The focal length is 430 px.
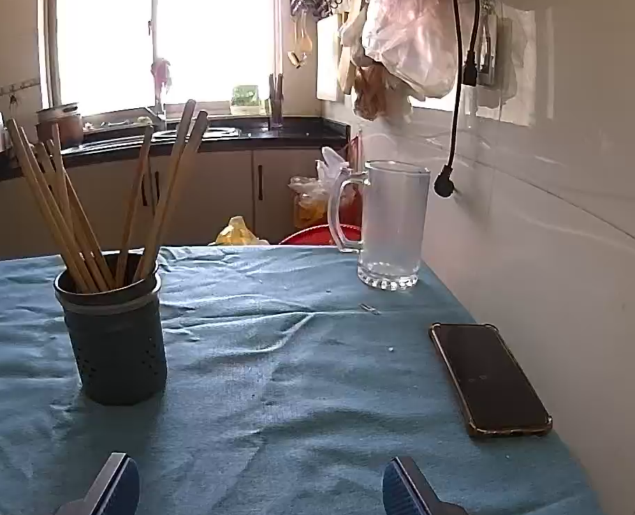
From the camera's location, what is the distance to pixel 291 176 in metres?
1.542

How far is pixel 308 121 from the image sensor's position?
192.5 centimetres

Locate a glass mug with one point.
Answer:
[390, 225]

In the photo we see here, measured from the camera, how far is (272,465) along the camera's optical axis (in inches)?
10.25

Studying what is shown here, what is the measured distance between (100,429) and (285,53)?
189.3cm

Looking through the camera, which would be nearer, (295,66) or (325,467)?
(325,467)

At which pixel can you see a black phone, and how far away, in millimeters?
(488, 378), 356 millimeters

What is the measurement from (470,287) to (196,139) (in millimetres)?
544

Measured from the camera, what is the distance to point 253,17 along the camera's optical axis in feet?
6.150

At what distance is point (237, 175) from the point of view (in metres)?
1.513

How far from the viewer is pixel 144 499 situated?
0.220 m

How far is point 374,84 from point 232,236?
56.3cm

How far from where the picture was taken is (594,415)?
387mm

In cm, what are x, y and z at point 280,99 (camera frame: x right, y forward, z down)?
(-14.8, 187.3, -73.2)

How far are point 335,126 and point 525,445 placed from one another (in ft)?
4.989

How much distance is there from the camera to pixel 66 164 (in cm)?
137.5

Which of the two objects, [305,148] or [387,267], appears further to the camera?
[305,148]

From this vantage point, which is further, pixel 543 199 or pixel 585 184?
pixel 543 199

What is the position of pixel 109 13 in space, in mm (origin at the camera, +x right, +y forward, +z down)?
(-964, 1738, -1304)
